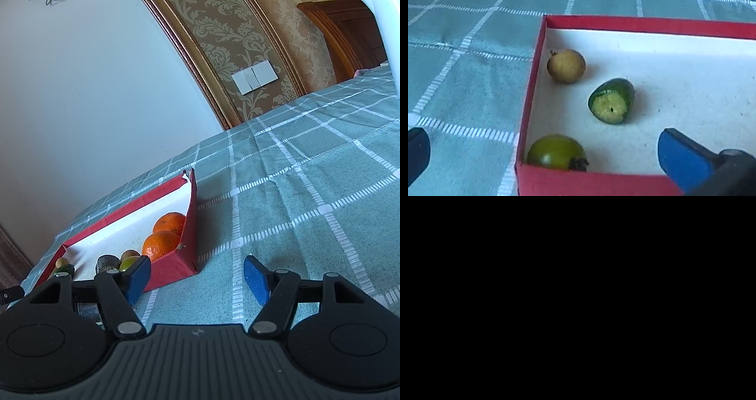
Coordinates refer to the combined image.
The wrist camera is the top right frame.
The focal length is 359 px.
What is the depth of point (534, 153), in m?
0.20
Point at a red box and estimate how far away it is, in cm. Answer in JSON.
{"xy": [594, 185], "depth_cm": 17.9}
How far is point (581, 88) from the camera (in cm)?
29.2
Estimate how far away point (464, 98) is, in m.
0.28
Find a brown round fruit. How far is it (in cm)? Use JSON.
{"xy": [566, 66], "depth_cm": 28.9}
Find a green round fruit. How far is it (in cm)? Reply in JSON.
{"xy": [556, 152], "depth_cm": 19.1}
